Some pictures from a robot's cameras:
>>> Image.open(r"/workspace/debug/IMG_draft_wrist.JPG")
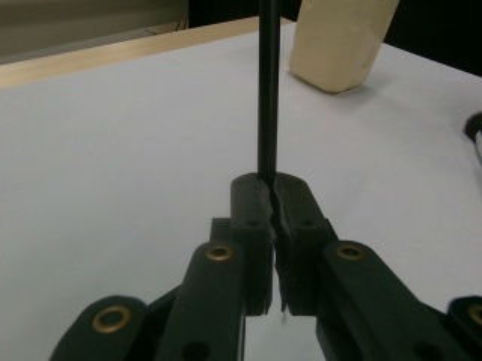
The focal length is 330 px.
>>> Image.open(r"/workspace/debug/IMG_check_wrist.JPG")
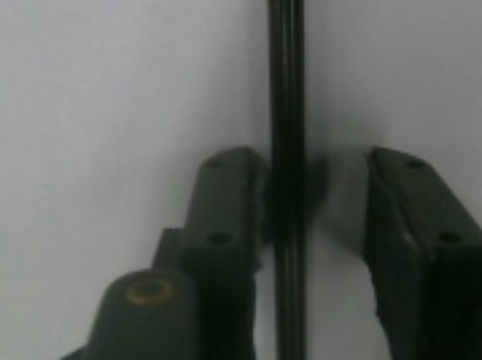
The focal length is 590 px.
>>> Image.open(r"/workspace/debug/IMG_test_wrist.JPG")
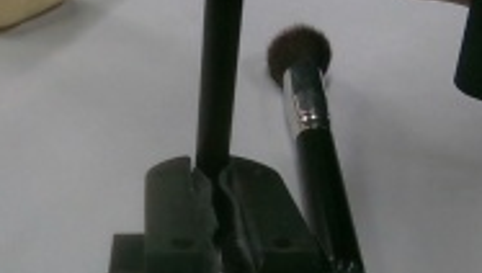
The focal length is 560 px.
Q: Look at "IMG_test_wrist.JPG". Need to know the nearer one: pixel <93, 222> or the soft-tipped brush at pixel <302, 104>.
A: Pixel <93, 222>.
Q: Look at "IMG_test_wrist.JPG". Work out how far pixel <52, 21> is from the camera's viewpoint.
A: About 30.9 cm.
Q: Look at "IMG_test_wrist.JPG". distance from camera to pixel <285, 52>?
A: About 29.8 cm.
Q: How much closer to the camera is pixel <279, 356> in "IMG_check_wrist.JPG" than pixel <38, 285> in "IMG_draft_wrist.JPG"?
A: 5.2 cm.
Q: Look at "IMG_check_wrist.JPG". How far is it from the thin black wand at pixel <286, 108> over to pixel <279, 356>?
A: About 4.8 cm.
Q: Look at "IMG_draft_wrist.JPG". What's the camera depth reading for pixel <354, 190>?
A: About 25.9 cm.
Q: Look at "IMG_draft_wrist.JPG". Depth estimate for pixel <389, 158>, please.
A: About 30.0 cm.
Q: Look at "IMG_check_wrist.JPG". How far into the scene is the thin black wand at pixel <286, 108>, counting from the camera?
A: About 9.9 cm.
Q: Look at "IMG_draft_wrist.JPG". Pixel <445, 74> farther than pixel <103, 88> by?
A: About 16.0 cm.
